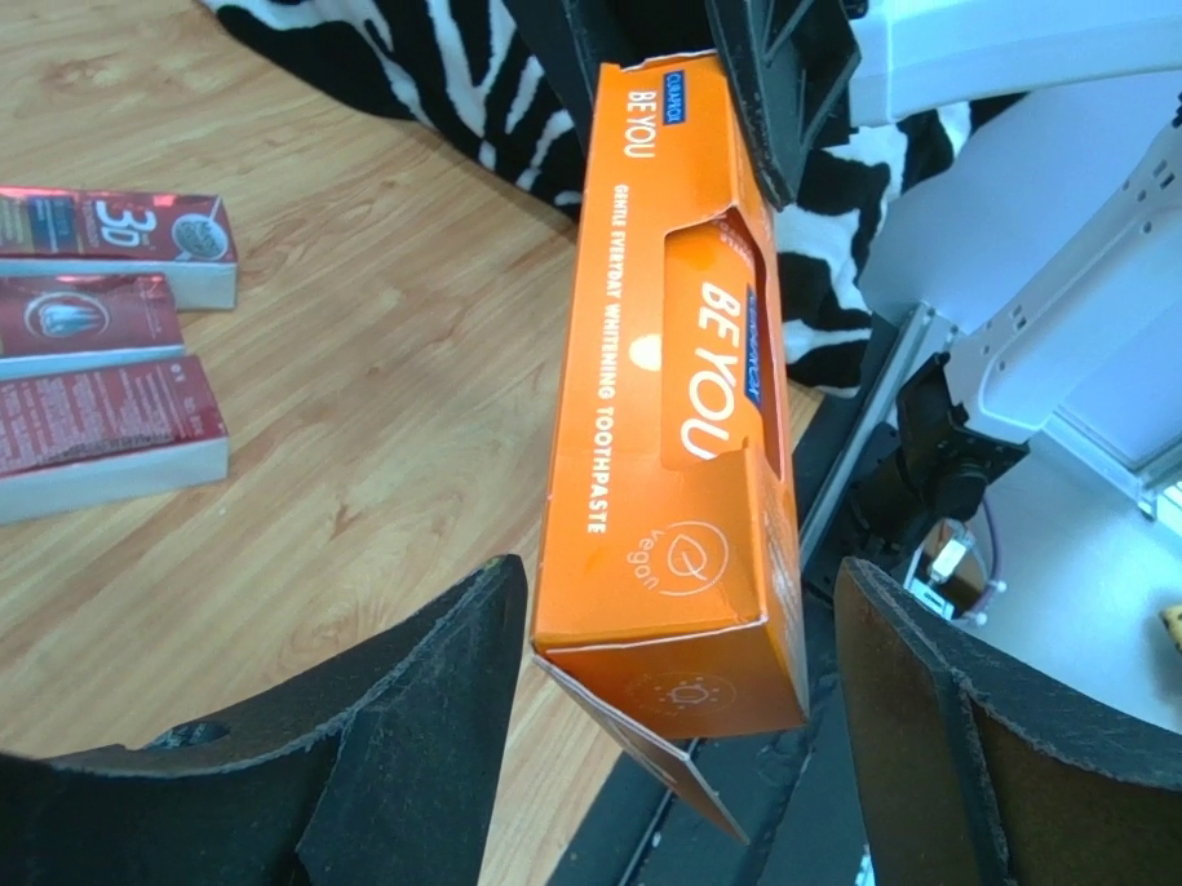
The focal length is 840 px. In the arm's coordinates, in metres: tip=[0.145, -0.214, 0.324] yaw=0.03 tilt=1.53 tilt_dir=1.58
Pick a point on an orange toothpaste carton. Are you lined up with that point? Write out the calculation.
Orange toothpaste carton: pixel (668, 608)
Going straight down, the gripper lands at: (679, 579)
Offset right in the image ~ -0.015 m
Offset up in the image ~ -0.025 m
Image right, in the arm's axes = (cos(yaw), sin(yaw)) = (cos(0.03), sin(0.03)) = (1.000, 0.030)
Image up, in the arm's axes = (-sin(yaw), cos(yaw)) = (-0.030, 1.000)
Move = offset right * image right + offset up * image up = -0.015 * (1.000, 0.030) + (-0.025) * (-0.030, 1.000) = (-0.014, -0.025) m
New position = tip + move = (0.145, -0.214) + (-0.014, -0.025) = (0.131, -0.239) m
Length of the move = sqrt((-0.014)**2 + (-0.025)**2) = 0.029 m
Lined up (within 0.02 m)? 0.029 >= 0.02, so no
